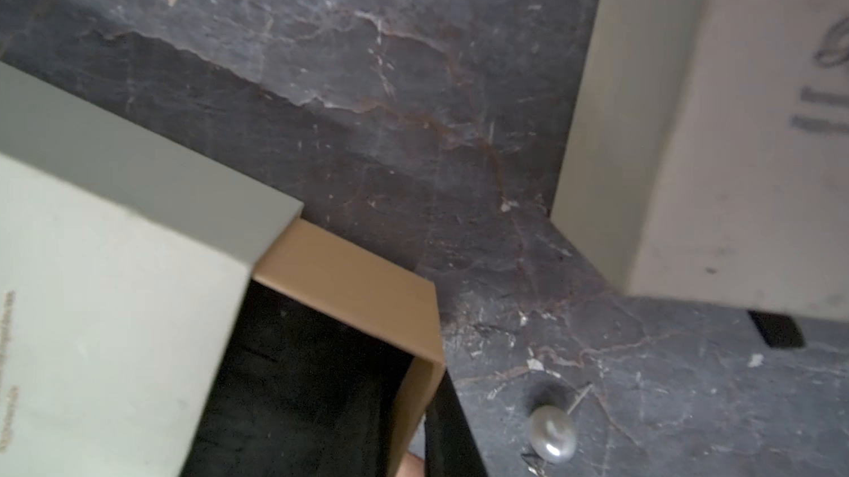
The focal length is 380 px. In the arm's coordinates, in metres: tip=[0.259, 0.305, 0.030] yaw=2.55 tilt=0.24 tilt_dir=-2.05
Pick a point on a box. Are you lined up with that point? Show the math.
Box: pixel (753, 174)
Spot straight below the gripper: (400, 403)
Gap right in the image ≈ 0.058 m
Gap up in the image ≈ 0.058 m
Image right, in the arm's axes = (cos(yaw), sin(yaw)) = (cos(2.55), sin(2.55)) = (-0.830, 0.558)
Image up, in the arm's axes = (-sin(yaw), cos(yaw)) = (-0.558, -0.830)
Move = gap right × image right + gap up × image up = 0.058 × (-0.830, 0.558) + 0.058 × (-0.558, -0.830) = (-0.081, -0.016) m
Target = tip + move = (0.259, 0.305) + (-0.081, -0.016) = (0.178, 0.289) m
Length of the move = √((-0.081)² + (-0.016)²) = 0.083 m
Lined up (within 0.02 m)? 0.083 ≥ 0.02, so no
